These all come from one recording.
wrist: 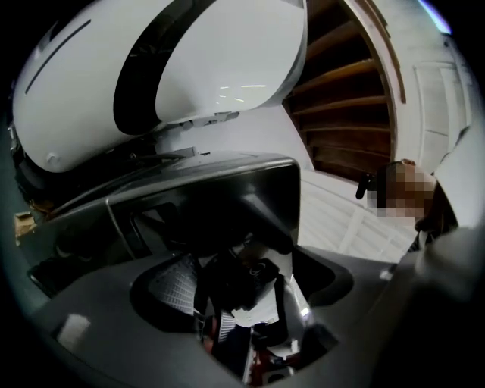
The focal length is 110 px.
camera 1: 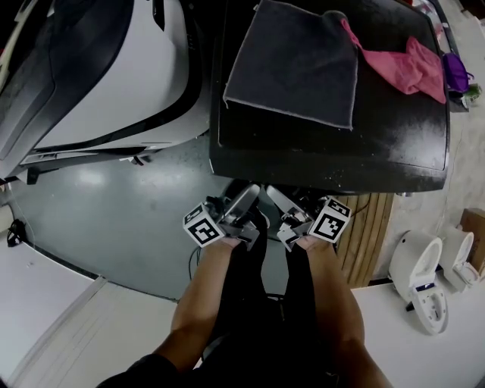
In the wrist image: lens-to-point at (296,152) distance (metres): 1.64
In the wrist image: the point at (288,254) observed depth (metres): 0.10
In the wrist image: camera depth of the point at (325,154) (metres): 1.46
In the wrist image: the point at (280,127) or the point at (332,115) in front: point at (332,115)
